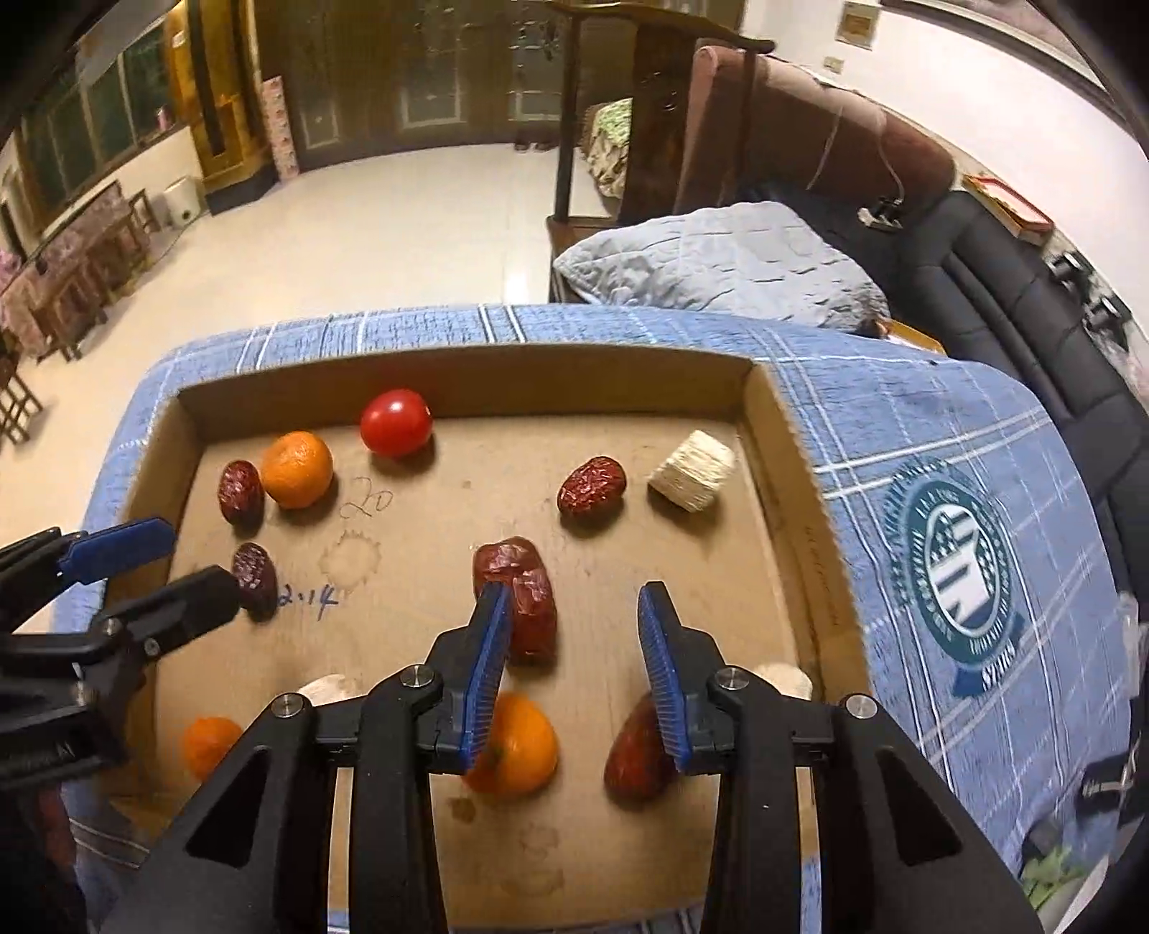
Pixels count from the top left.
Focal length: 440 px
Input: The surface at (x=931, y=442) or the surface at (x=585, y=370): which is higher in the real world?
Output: The surface at (x=585, y=370).
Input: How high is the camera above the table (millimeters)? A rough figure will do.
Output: About 164 millimetres.
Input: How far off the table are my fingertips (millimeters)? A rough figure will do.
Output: About 33 millimetres.
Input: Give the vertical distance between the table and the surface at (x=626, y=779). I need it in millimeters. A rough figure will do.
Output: About 21 millimetres.
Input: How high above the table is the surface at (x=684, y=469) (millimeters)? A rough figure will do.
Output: About 25 millimetres.
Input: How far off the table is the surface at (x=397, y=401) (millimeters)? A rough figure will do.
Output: About 25 millimetres.
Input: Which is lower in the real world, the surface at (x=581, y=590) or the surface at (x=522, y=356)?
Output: The surface at (x=581, y=590).
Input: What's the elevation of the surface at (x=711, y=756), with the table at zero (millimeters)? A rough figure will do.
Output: About 88 millimetres.
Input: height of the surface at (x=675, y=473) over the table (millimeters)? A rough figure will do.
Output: About 22 millimetres.
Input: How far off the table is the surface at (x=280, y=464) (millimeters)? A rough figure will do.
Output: About 24 millimetres.
